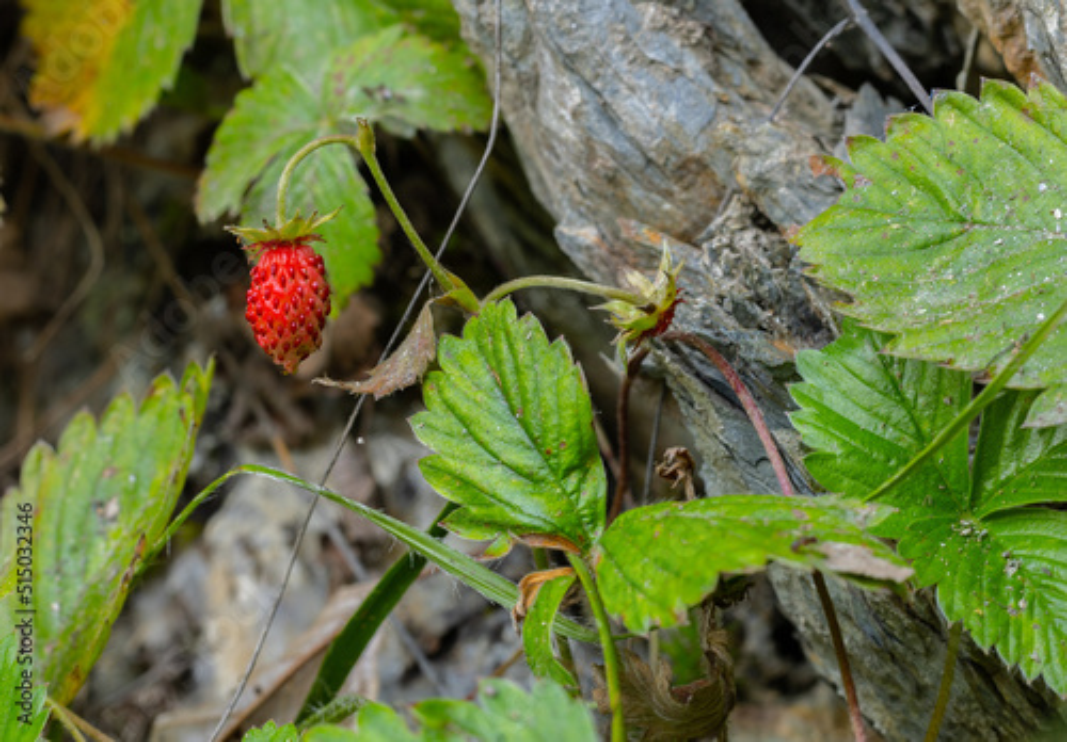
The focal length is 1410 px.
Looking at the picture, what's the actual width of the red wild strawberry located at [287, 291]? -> Best guess: 0.3 inches.
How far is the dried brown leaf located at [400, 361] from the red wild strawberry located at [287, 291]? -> Around 0.5 inches, point to point.
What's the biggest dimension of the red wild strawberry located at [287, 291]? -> Looks like 0.6 inches.
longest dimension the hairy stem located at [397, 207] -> It comes to about 0.9 inches.
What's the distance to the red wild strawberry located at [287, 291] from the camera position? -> It's roughly 5.6 inches from the lens.
